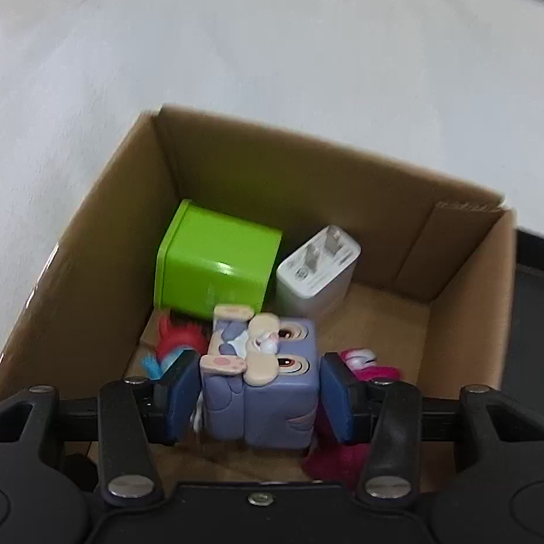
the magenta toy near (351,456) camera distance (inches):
6
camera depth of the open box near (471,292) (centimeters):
17
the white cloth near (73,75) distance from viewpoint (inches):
13
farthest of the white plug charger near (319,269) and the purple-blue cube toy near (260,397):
white plug charger
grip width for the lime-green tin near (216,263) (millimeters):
50
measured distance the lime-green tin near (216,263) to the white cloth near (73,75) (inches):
11
